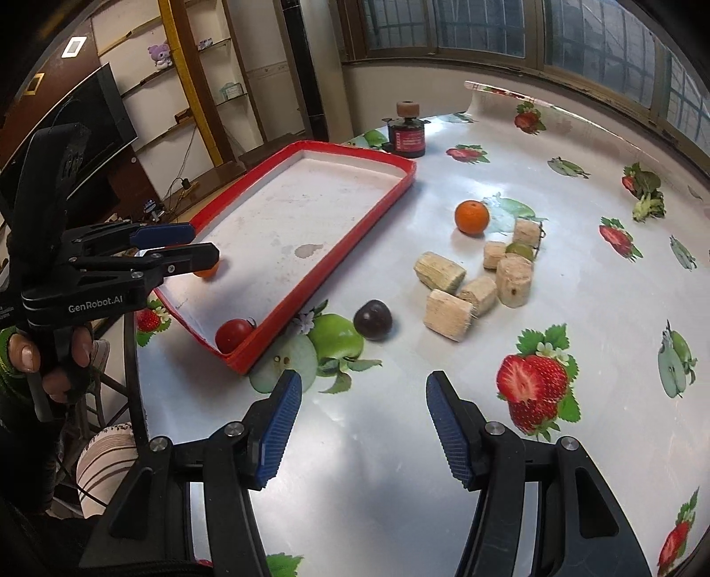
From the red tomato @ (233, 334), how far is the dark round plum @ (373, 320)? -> 4.1 inches
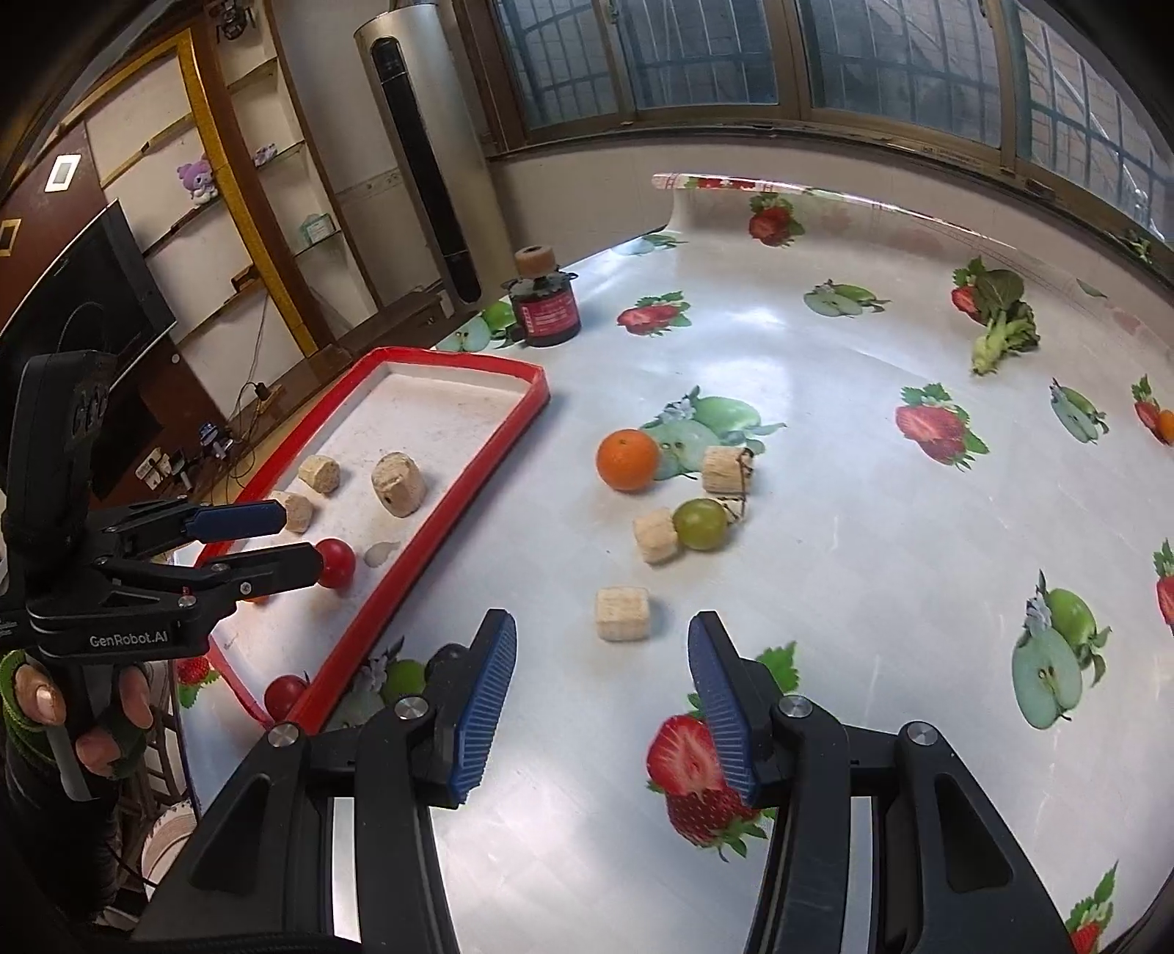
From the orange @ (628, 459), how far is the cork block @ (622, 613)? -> 3.6 inches
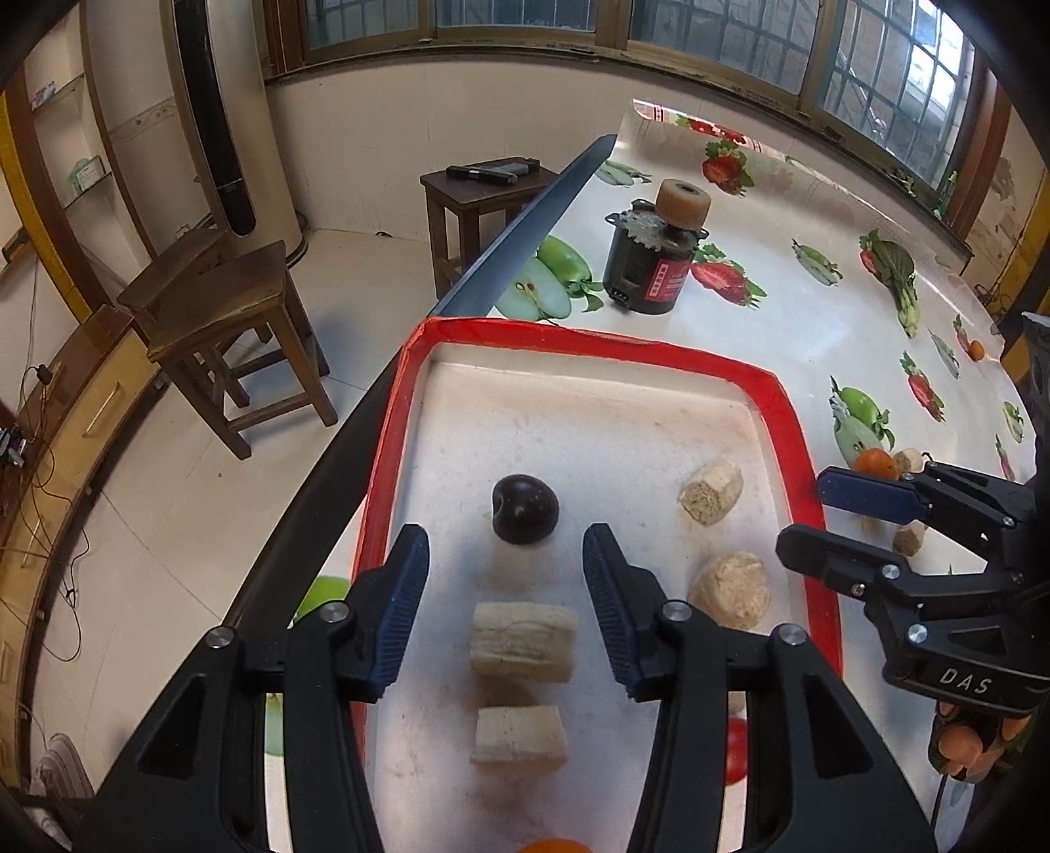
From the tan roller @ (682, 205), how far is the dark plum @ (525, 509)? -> 7.8 inches
